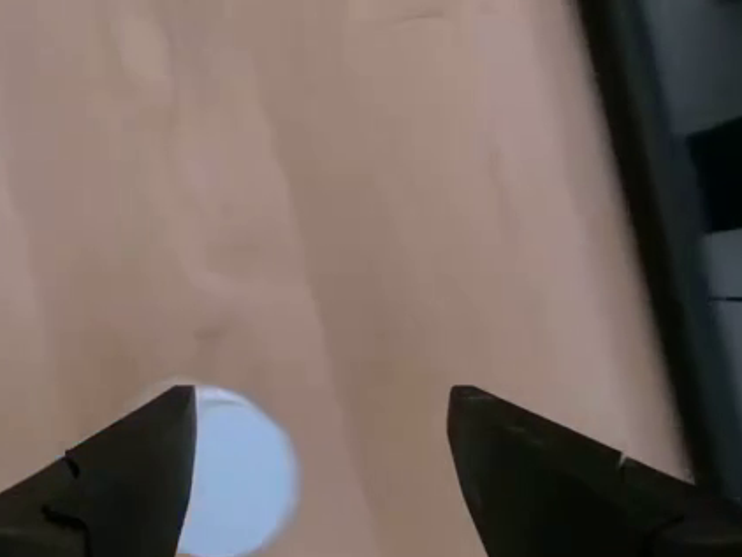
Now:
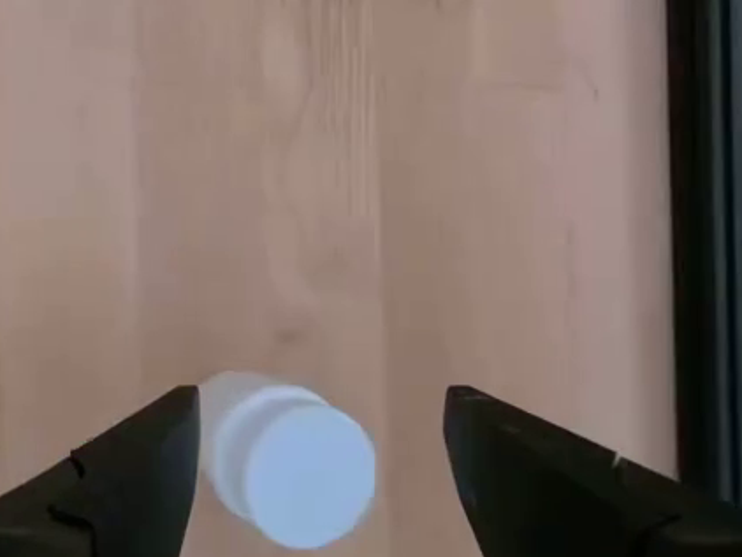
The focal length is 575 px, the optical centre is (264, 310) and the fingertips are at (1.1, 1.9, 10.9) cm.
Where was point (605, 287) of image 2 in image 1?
[546, 212]
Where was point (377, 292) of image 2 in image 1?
[298, 271]
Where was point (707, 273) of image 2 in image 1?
[652, 173]
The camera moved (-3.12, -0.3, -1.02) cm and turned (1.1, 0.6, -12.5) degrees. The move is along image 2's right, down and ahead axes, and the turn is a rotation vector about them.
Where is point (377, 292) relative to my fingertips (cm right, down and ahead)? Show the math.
Match in image 1: (298, 271)
Lens distortion: small
Corrected for the turn = (298, 271) rotated by (-1.1, -0.6, 12.5) degrees = (298, 290)
Shift in x = 298 - 377 = -79 px
Pixels from centre = 298 - 264 = 34 px
Depth = (focal length * move right - pixels from centre * move ahead) / shift = (575 * (-3.12) - 34 * (-1.02)) / (-79) = (-1794 - (-34.68)) / (-79) = -1759.32 / (-79) = 22.3 cm
Right of the camera = (x - centre x) * depth / focal length = (377 - 264) * 22.3 / 575 = 4.4 cm
Down from the camera = (y - centre y) * depth / focal length = (292 - 310) * 22.3 / 575 = -0.7 cm
Offset = (right, down, depth) - fingertips = (4.4, -0.7, 22.3) - (1.1, 1.9, 10.9) = (3.3, -2.6, 11.4) cm
If I closed now, would that point be between the fingertips? no
